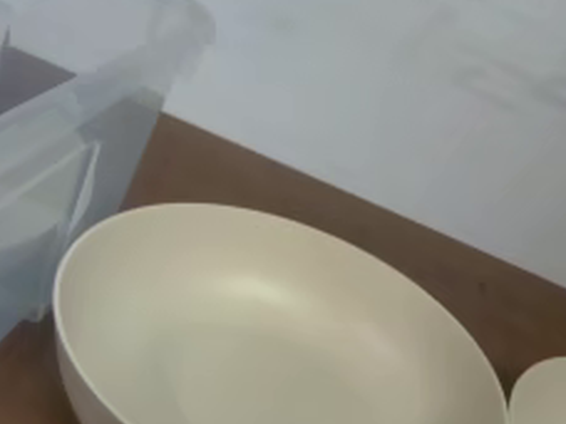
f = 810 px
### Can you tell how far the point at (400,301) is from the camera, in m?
Maybe 0.424 meters.

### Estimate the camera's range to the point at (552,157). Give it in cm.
It's about 59.1 centimeters away.

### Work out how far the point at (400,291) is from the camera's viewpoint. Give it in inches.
I'd estimate 16.7 inches.

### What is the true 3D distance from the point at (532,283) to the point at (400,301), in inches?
My estimate is 9.2 inches.

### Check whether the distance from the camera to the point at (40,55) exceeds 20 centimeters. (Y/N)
Y

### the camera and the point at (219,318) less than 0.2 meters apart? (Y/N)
N

